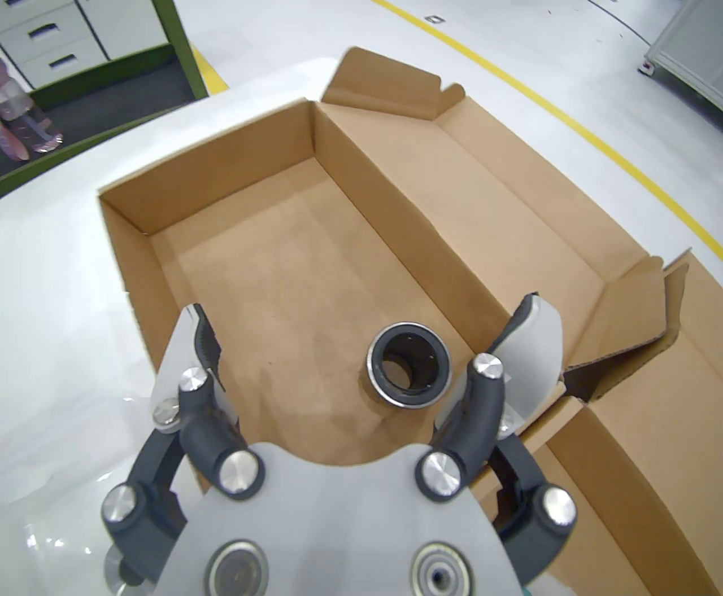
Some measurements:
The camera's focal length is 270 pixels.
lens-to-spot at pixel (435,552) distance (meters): 0.046
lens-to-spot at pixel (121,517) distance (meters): 0.060
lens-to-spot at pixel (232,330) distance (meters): 0.239
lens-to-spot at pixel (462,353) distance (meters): 0.230
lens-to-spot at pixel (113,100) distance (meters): 0.656
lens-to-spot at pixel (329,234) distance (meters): 0.276
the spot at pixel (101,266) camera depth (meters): 0.269
